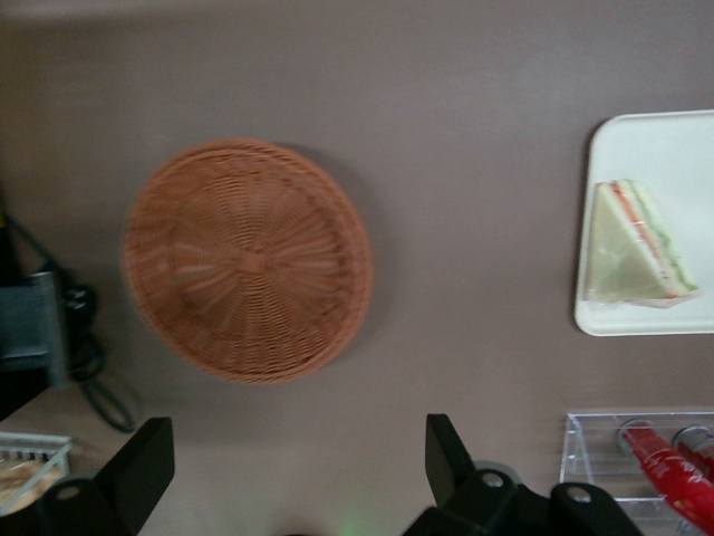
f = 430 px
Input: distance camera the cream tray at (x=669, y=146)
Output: ~485 mm.
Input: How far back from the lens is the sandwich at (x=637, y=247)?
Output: ~517 mm.
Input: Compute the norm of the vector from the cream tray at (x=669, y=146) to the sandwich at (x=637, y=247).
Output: ~117 mm.
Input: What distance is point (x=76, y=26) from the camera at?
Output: ~486 mm.
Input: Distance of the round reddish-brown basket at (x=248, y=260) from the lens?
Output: ~541 mm.
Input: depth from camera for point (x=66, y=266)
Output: ~573 mm.
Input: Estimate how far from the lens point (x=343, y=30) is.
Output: ~472 mm.
